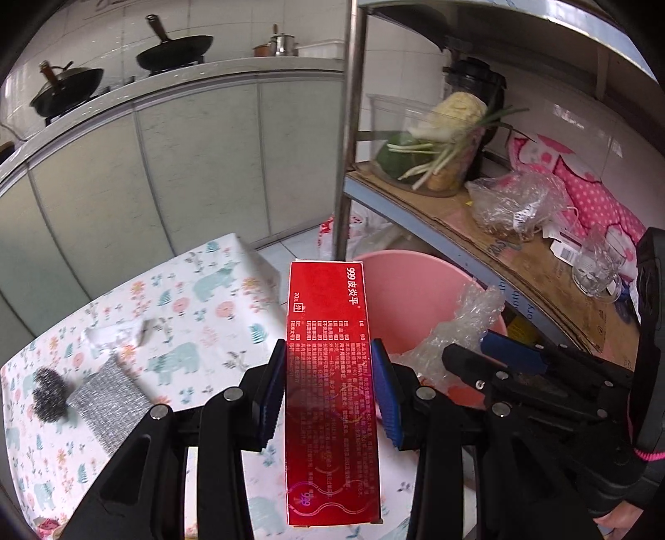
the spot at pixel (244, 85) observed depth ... 59 centimetres
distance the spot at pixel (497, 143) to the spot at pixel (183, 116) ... 87 centimetres
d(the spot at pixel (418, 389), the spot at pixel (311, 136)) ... 100 centimetres
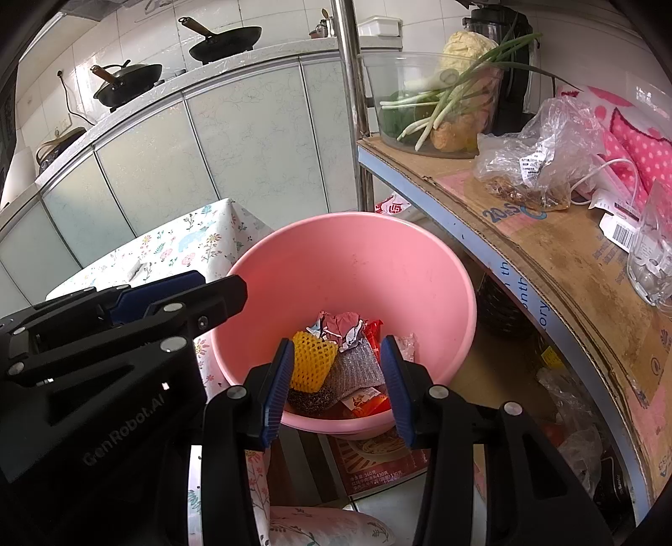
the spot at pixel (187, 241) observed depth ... 32 centimetres
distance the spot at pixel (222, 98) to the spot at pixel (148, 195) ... 43 centimetres
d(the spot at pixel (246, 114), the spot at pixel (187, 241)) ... 61 centimetres
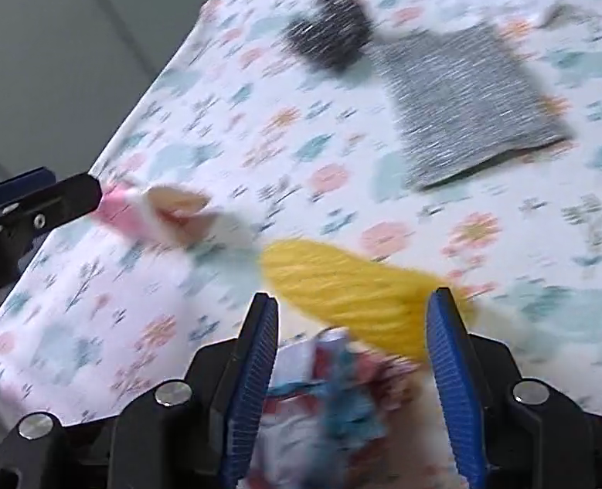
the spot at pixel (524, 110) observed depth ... 23 centimetres
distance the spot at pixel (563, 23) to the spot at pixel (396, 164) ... 16 centimetres
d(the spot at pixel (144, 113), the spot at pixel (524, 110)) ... 31 centimetres
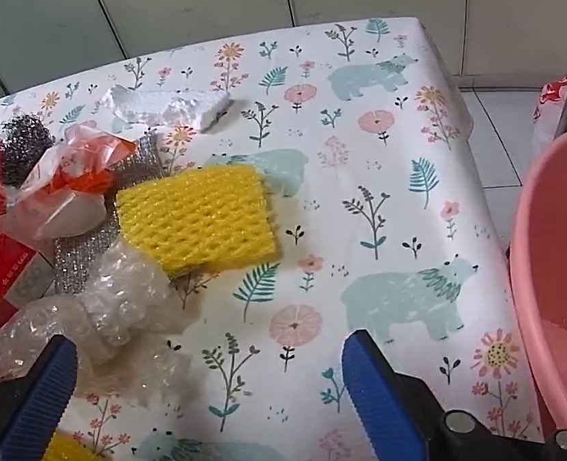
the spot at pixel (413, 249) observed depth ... 20 centimetres
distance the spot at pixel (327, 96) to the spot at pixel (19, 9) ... 88 centimetres
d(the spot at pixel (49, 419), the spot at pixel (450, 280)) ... 17 centimetres
